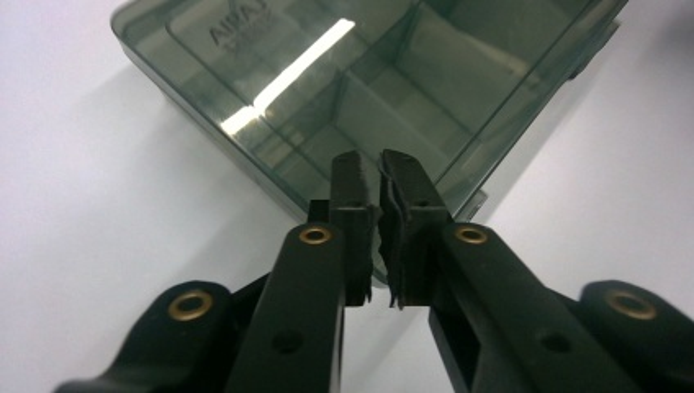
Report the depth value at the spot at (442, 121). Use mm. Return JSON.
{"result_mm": 179}
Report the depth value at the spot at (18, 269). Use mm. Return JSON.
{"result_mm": 134}
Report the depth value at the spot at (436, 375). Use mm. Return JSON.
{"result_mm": 149}
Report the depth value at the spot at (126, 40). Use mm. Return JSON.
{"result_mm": 121}
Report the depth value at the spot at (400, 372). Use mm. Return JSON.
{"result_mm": 147}
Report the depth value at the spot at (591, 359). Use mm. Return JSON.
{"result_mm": 47}
